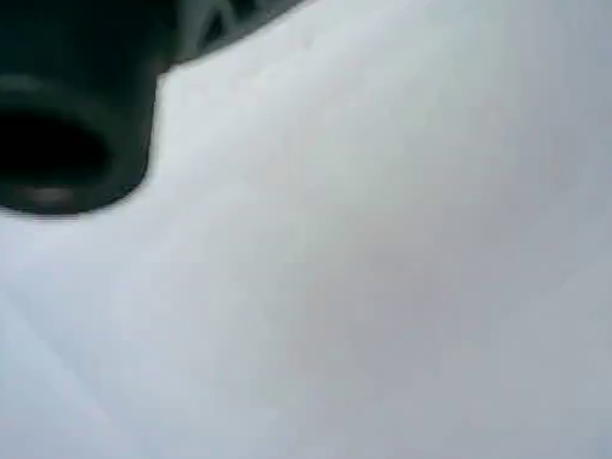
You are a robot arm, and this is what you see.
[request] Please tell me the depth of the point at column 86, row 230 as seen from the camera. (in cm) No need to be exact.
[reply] around 29 centimeters
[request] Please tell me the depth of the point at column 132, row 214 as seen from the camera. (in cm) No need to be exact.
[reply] around 29 centimeters
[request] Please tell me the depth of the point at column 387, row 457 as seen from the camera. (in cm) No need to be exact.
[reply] around 28 centimeters
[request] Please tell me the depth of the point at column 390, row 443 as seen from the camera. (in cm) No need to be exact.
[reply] around 29 centimeters
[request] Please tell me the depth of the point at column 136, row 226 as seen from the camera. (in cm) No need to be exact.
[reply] around 29 centimeters
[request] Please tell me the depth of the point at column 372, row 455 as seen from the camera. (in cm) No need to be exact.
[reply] around 28 centimeters
